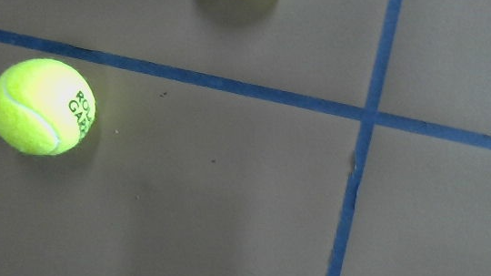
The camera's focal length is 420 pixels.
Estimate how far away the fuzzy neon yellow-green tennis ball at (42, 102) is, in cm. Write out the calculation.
Real size: about 6.6 cm
Edge pixels: (42, 58), (42, 154)
Size in the image = 154 - 58 = 96 px
Depth = focal length * real size / size in the image = 420 * 6.6 / 96 = 28.9 cm
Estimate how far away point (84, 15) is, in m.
0.335
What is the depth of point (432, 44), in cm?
31.8
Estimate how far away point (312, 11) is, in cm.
32.3
